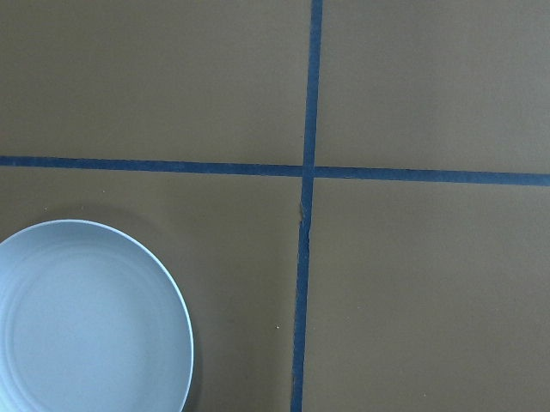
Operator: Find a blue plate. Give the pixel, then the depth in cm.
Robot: (x=87, y=318), 37.5 cm
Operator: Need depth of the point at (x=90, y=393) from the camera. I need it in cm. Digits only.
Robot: 37.3
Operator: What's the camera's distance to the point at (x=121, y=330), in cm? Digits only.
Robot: 37.1
